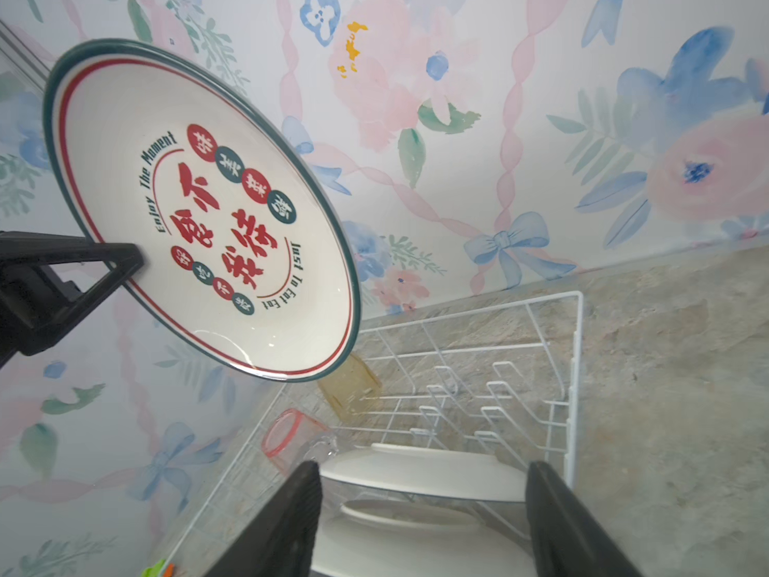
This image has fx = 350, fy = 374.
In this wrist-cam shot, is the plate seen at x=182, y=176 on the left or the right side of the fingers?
left

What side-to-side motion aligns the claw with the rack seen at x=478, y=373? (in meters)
right: 0.083 meters

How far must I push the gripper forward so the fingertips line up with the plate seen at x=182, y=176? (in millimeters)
141 millimeters

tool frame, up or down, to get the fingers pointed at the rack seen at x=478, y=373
down

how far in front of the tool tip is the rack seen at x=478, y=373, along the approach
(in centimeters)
32.1 centimeters

